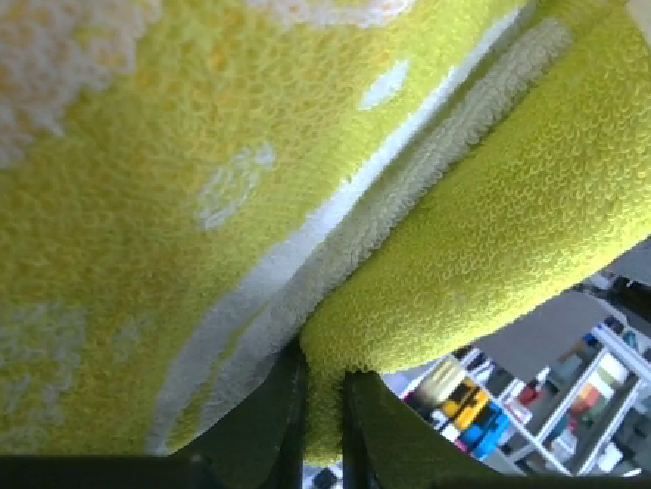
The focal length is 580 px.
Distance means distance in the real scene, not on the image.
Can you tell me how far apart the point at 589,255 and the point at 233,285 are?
0.199ft

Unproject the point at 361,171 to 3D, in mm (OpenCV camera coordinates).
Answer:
(6, -12, 92)

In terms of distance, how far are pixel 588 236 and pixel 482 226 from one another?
17mm

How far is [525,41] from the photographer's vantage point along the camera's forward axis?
9.9 cm

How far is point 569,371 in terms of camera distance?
4.321m

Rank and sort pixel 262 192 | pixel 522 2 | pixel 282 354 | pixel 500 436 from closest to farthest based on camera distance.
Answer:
pixel 262 192 → pixel 522 2 → pixel 282 354 → pixel 500 436

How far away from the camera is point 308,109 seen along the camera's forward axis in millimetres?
67

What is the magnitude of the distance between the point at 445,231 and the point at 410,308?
0.016m

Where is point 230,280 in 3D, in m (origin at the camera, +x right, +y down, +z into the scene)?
(-0.014, 0.005, 0.085)

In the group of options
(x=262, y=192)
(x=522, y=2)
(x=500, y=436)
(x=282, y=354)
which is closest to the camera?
(x=262, y=192)

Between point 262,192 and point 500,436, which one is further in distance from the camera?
point 500,436

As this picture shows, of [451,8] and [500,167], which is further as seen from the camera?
[500,167]

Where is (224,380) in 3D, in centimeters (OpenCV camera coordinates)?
(-2.0, 2.7, 11.3)

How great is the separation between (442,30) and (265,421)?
0.062 meters

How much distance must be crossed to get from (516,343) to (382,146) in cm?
273.0

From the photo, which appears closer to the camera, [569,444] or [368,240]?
[368,240]

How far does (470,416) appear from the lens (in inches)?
155.83

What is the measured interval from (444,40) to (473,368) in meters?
4.270

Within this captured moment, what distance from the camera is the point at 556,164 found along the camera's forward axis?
95 millimetres

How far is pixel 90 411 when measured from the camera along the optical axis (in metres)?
0.076

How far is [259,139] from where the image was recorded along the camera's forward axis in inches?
2.53

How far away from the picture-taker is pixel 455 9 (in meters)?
0.078

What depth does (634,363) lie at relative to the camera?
413.0cm
